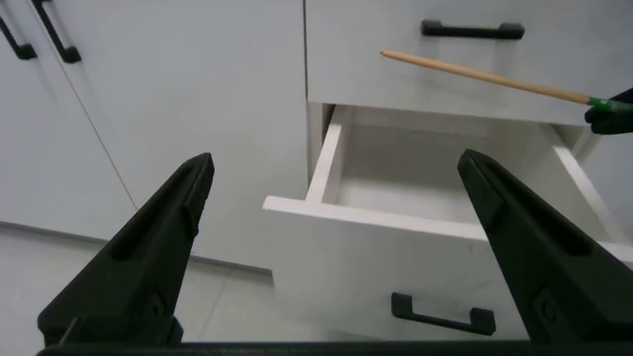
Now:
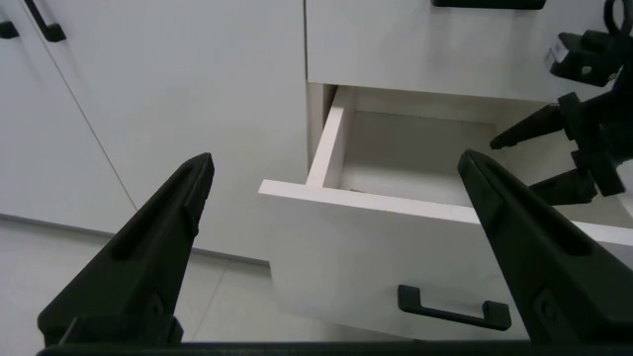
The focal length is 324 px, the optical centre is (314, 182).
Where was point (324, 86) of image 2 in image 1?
[323, 105]
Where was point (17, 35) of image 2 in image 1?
[35, 56]
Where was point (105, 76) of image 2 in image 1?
[116, 94]
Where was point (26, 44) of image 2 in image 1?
[43, 64]
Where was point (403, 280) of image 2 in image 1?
[396, 288]
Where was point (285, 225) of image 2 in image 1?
[287, 238]
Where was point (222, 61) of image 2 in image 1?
[227, 82]
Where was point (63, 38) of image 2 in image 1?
[79, 59]
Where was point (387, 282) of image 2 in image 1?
[381, 290]
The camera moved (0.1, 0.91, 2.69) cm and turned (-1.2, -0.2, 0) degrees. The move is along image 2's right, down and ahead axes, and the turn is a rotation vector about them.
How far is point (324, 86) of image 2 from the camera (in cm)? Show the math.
Match in image 1: (323, 105)
Lens distortion: small
Corrected for the turn = (323, 105) rotated by (1.2, 0.2, 0) degrees = (324, 98)
Disparity in y = 98 − 86 = 12 px
Pixels from centre = 98 − 182 = -84 px
Depth = (focal length × move down − pixels from centre × move ahead) / disparity = (324 × 0.91 − (-84) × 2.69) / 12 = (294.84 − (-225.96)) / 12 = 520.8 / 12 = 43.4 cm
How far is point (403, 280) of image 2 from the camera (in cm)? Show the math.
Match in image 1: (396, 288)
Lens distortion: small
Corrected for the turn = (396, 288) rotated by (1.2, 0.2, 0) degrees = (397, 281)
Disparity in x = 397 − 403 = -6 px, too small to triangulate
Depth by eye ≈ 32.0 cm
